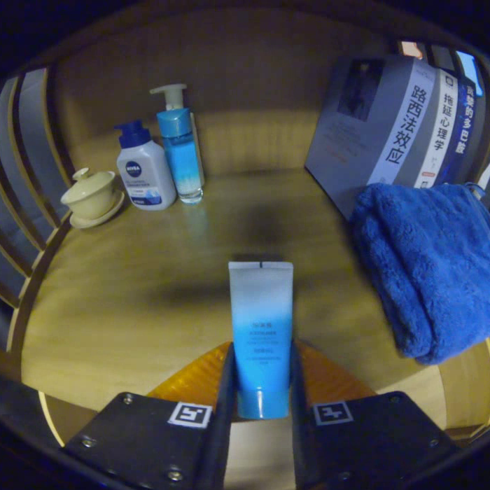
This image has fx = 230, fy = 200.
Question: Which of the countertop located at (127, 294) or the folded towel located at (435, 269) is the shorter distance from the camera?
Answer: The folded towel is nearer the lens.

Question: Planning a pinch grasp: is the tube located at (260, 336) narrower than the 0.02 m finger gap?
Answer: Nope.

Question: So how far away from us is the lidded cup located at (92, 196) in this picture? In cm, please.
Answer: Looks like 21.5 cm.

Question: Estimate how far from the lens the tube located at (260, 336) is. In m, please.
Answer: Close to 0.124 m.

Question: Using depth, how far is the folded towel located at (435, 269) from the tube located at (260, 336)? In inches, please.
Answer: 5.1 in

